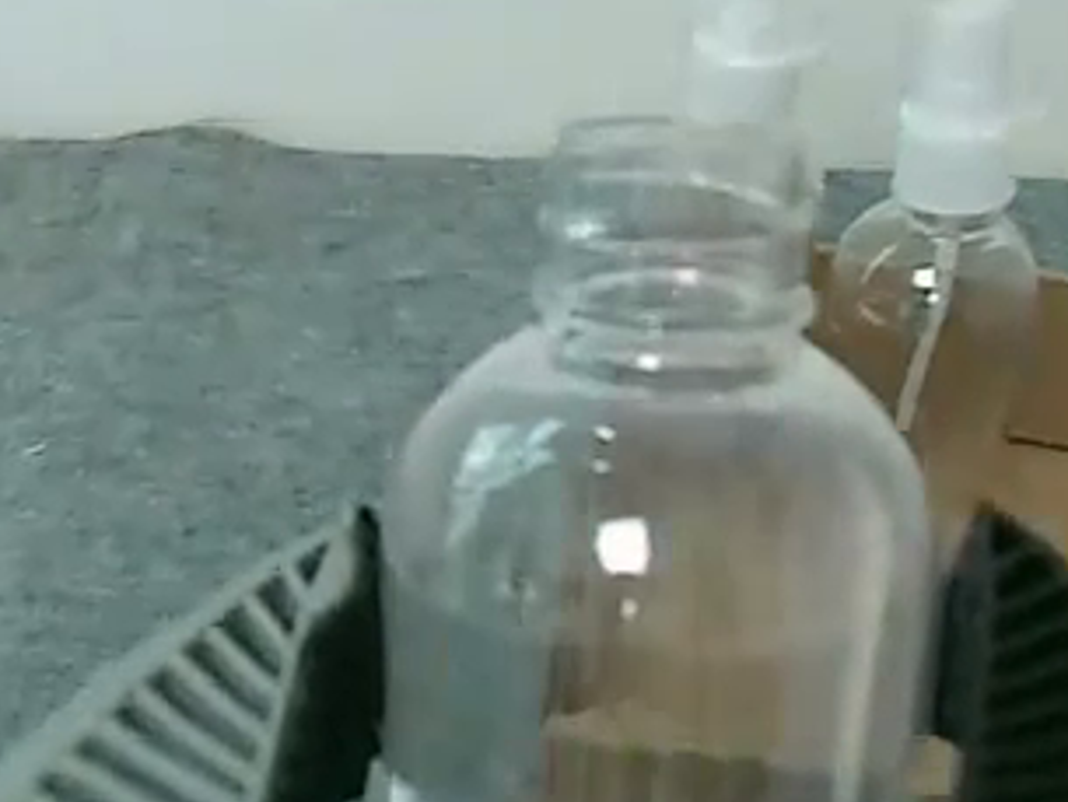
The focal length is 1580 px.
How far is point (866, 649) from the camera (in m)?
0.116
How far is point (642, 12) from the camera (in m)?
0.524
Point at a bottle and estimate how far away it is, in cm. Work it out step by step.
Pixel: (656, 586)
Opposite edges: (386, 624), (925, 627)
Size in pixels = √((925 - 386)² + (627 - 624)²) = 539 px
Real size ≈ 4.1 cm
Distance = focal length · real size / size in pixels = 1580 · 4.1 / 539 = 12.0 cm
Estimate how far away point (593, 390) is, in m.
0.118
